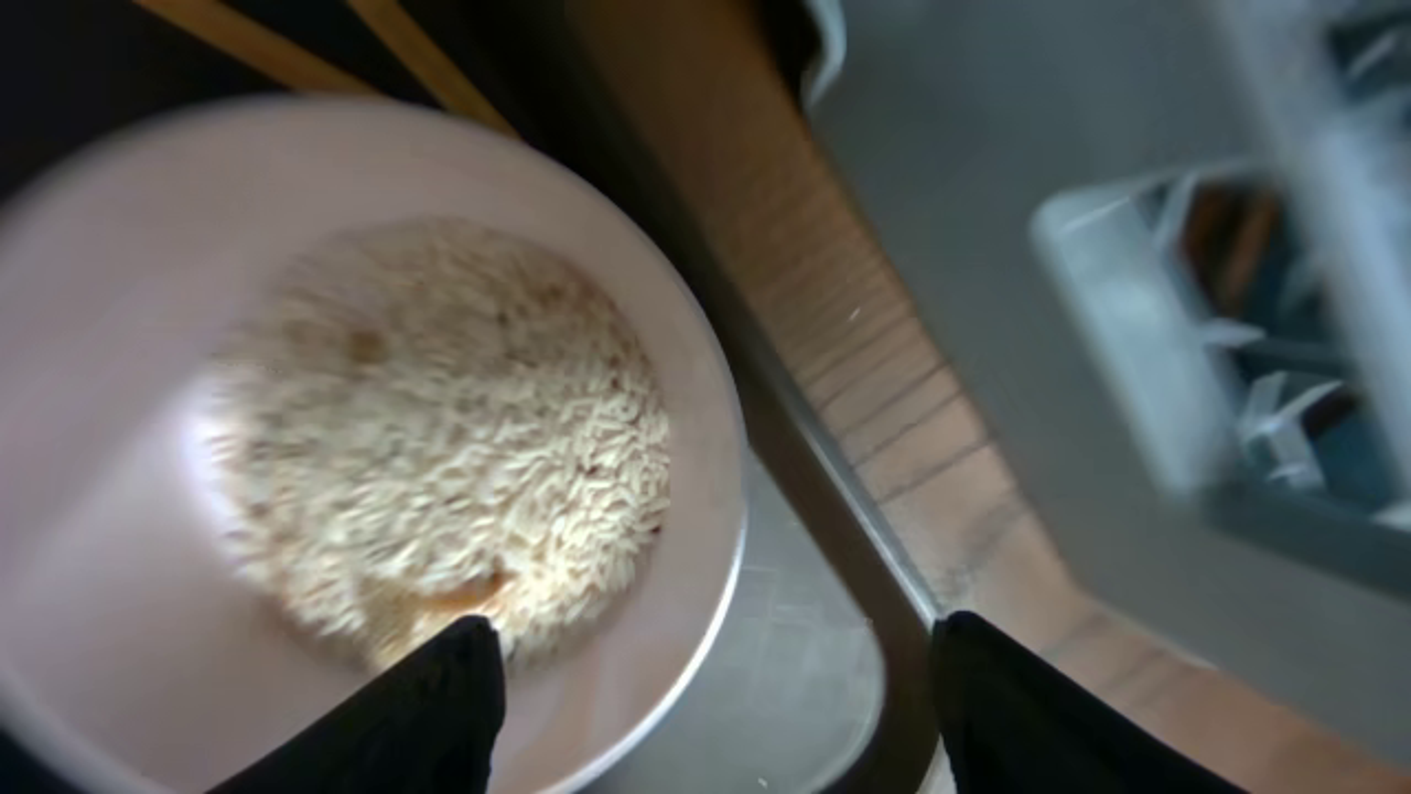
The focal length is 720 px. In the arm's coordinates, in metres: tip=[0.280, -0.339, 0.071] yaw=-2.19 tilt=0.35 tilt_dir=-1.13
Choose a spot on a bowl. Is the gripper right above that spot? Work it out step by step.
Bowl: pixel (164, 682)
Going straight down, the gripper lands at: (663, 529)
Offset right in the image ≈ -0.087 m
Offset up in the image ≈ -0.020 m
Image right, in the arm's axes = (cos(yaw), sin(yaw)) = (cos(-2.19), sin(-2.19)) = (-0.580, -0.814)
Image up, in the arm's axes = (-sin(yaw), cos(yaw)) = (0.814, -0.580)
Move = offset right × image right + offset up × image up = -0.087 × (-0.580, -0.814) + (-0.020) × (0.814, -0.580) = (0.034, 0.082) m
Goal = tip + move = (0.280, -0.339) + (0.034, 0.082) = (0.314, -0.257) m
Length of the move = √(0.034² + 0.082²) = 0.089 m
Lined up (within 0.02 m)? 0.089 ≥ 0.02, so no
